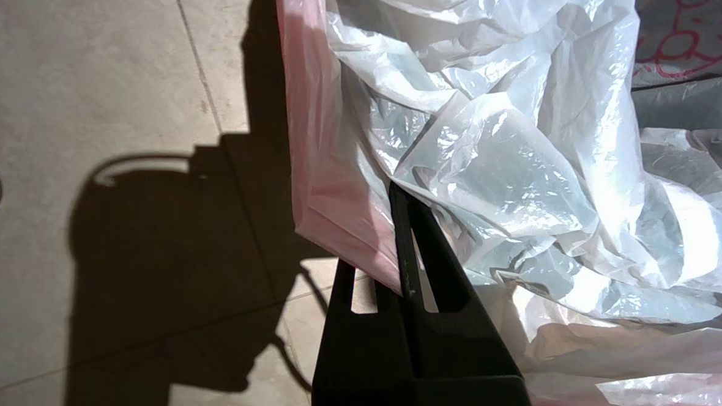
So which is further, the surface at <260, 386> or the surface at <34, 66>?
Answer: surface at <260, 386>
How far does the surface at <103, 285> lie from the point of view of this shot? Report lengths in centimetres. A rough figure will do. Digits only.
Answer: 35
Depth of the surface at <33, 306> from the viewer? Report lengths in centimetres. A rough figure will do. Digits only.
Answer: 34
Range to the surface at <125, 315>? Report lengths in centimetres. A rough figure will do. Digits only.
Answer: 36
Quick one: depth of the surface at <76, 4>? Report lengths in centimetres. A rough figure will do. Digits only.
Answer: 32
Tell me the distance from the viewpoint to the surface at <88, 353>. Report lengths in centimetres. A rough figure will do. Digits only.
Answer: 36
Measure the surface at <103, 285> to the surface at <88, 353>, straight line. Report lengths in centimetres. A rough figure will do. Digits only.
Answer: 7
